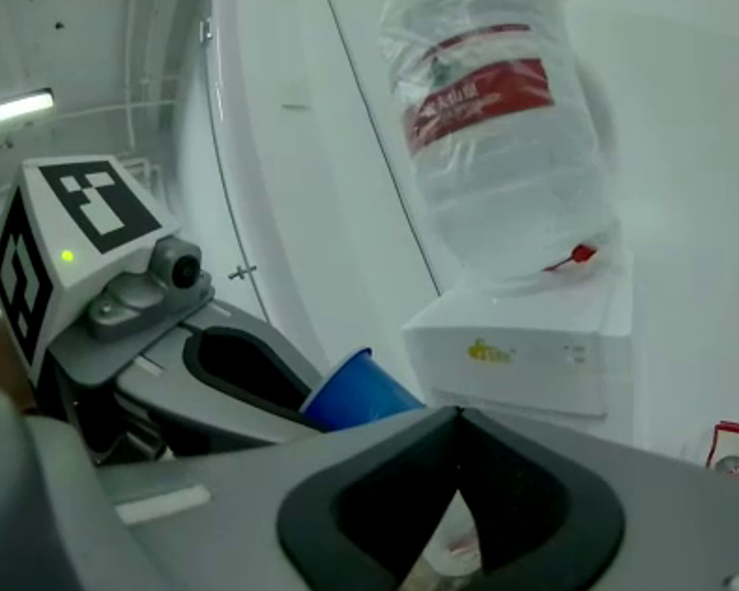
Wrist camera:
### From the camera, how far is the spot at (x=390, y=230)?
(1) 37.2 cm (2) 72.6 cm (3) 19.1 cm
(2) 72.6 cm

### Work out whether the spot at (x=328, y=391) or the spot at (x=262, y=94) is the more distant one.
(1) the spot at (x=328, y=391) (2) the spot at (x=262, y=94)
(2) the spot at (x=262, y=94)

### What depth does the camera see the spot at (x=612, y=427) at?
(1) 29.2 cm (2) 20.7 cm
(2) 20.7 cm

